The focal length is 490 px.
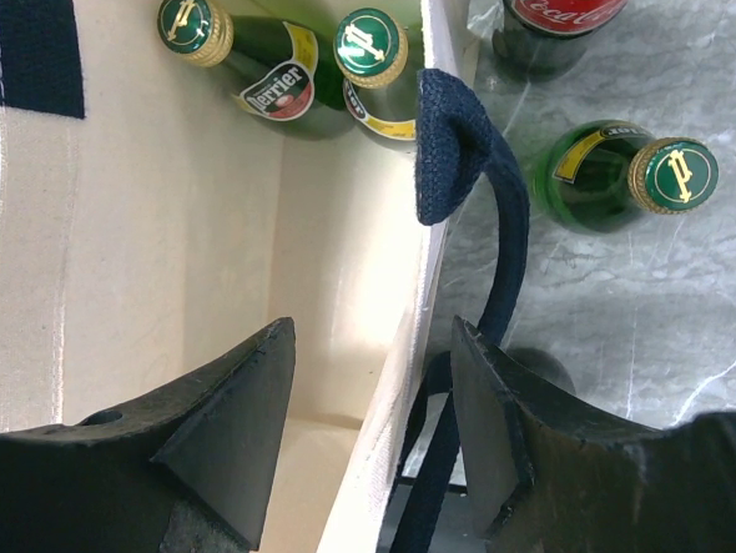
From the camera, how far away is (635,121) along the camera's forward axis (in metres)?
0.334

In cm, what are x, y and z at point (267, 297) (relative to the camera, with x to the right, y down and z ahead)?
(-8.3, 1.8, 41.2)

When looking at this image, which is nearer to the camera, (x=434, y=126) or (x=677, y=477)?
(x=677, y=477)

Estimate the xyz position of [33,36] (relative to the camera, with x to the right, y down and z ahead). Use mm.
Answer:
(-111, -80, 165)

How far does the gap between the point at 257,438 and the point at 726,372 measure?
379mm

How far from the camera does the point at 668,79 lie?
32.5cm

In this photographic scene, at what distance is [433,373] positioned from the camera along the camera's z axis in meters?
0.387

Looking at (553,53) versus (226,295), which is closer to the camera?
(553,53)

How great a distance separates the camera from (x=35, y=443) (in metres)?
0.044

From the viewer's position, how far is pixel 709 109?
1.057ft

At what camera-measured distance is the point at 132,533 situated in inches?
2.51

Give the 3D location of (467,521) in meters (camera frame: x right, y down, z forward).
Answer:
(0.084, 0.208, 0.413)

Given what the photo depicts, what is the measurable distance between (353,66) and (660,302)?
0.960ft

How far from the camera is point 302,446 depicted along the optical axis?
0.373m

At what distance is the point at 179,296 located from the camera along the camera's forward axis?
0.276 m

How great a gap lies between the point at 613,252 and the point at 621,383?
0.103 m

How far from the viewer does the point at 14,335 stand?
0.591 ft

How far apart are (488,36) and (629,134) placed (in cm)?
16.6

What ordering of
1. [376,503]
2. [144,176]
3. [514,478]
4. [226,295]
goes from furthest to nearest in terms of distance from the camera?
[226,295] → [144,176] → [376,503] → [514,478]

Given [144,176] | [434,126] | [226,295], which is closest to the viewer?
[434,126]

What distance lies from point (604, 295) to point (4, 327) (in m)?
0.356

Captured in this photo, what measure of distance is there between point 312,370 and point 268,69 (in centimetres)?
25.3

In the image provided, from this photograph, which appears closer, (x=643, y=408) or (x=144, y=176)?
(x=144, y=176)
